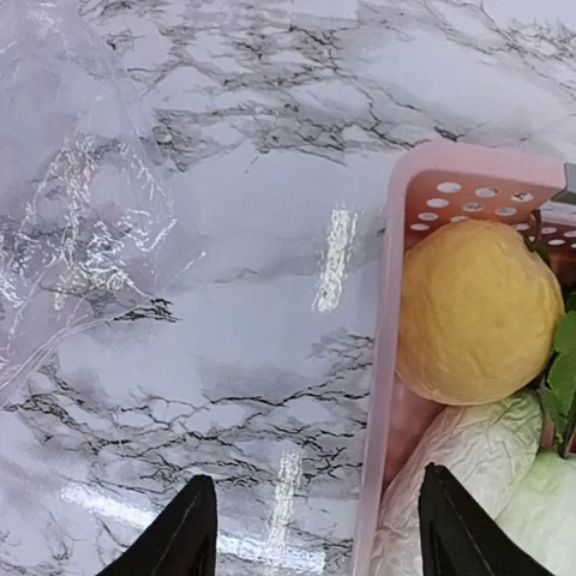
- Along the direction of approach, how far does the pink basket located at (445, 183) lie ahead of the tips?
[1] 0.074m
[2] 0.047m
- [1] 0.074m
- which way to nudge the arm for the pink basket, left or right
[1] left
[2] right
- [2] right
